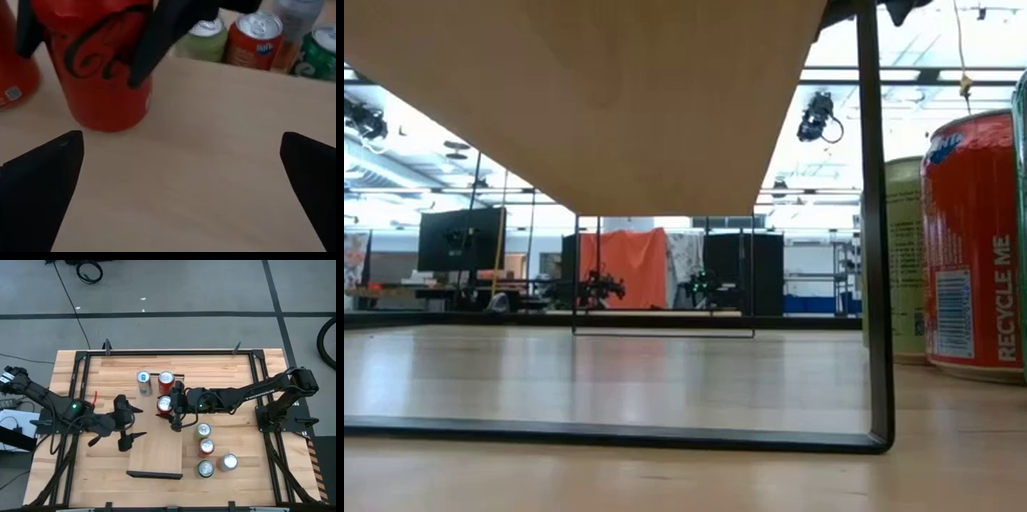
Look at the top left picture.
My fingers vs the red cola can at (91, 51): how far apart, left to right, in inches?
1.8 inches to the left
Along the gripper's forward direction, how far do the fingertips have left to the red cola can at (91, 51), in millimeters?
51 millimeters
